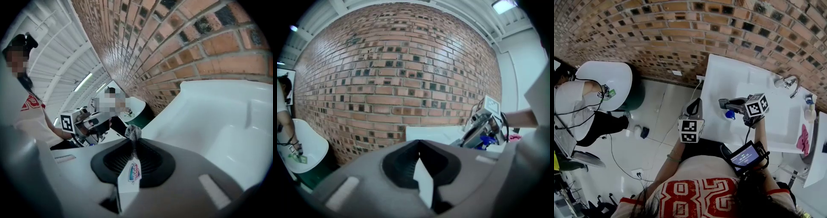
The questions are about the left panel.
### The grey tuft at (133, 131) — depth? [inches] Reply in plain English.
From where the picture was taken, the grey tuft at (133, 131) is about 4.1 inches away.

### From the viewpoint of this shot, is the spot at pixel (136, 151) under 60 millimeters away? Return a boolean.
False

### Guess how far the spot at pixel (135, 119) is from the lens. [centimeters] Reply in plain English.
In camera coordinates, the spot at pixel (135, 119) has a depth of 108.5 centimeters.

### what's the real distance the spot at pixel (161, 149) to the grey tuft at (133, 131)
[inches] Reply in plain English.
The Euclidean distance from the spot at pixel (161, 149) to the grey tuft at (133, 131) measures 2.0 inches.

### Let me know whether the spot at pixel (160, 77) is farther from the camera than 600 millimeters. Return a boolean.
False

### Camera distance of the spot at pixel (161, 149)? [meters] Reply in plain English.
The estimated depth of the spot at pixel (161, 149) from the camera is 0.067 meters.

